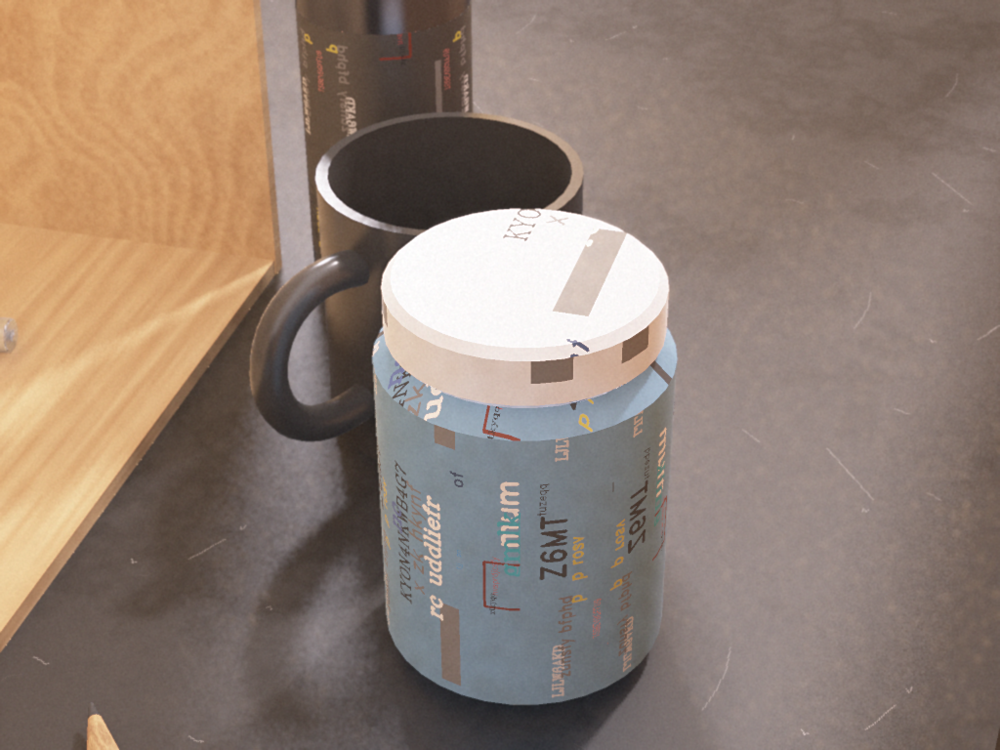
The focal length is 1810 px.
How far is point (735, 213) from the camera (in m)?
0.621
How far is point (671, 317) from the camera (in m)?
0.565
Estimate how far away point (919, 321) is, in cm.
56.3
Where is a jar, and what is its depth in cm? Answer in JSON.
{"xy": [524, 453], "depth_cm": 37.6}
